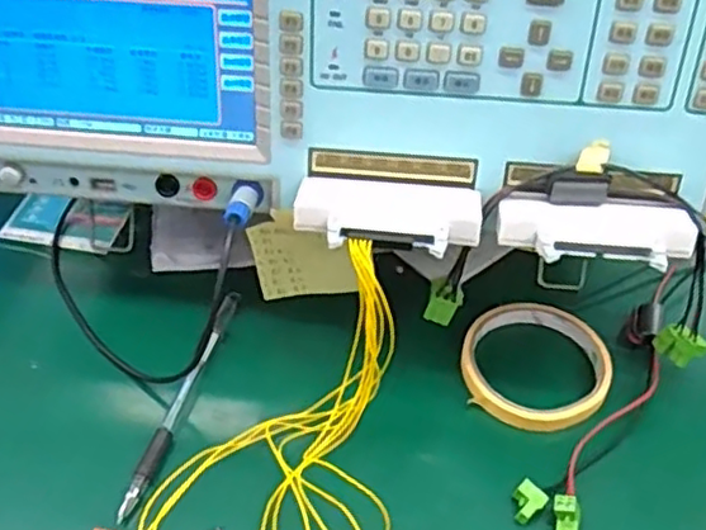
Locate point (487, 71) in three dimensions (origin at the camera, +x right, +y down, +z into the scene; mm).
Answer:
(67, -96, 390)

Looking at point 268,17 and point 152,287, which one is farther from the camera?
point 152,287

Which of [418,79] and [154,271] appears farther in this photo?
[154,271]

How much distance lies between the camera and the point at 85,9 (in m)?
0.40

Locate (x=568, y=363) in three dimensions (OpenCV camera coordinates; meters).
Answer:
(0.130, 0.059, 0.474)

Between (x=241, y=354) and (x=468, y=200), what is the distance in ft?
0.58

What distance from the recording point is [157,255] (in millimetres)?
535

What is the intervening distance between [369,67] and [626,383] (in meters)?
0.24

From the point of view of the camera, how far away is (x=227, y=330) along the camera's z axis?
0.50 metres

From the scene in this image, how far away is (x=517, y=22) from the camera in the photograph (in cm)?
37.8

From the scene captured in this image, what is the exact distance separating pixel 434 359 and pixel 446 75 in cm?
17.4

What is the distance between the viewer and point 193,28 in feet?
1.32

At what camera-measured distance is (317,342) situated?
1.659ft

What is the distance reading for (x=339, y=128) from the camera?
1.366 feet

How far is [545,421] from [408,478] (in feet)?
0.29

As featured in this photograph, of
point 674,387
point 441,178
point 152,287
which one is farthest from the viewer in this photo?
point 152,287

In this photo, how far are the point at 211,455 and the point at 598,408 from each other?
22.1cm

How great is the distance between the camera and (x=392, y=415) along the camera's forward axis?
451 mm

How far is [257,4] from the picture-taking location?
0.39 m

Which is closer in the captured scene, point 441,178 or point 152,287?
point 441,178

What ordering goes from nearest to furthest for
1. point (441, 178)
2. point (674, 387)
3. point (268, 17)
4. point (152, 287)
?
point (268, 17), point (441, 178), point (674, 387), point (152, 287)

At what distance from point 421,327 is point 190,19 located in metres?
0.23

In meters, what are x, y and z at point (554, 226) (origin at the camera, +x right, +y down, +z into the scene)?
(0.102, -0.019, 0.396)
